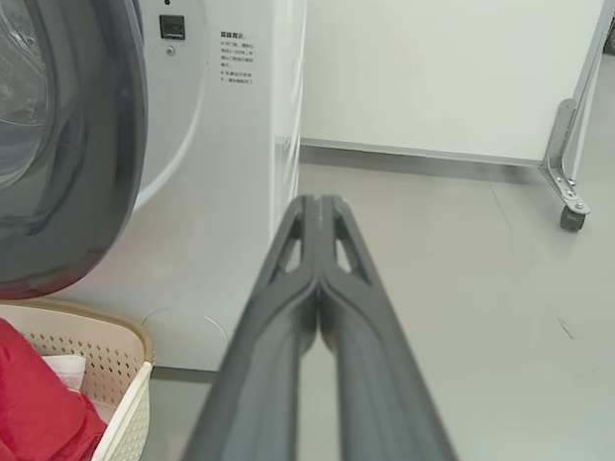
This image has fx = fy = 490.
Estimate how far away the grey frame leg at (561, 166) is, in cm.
97.6
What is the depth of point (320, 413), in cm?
55.5
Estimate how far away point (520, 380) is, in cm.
61.6
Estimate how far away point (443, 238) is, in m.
0.883
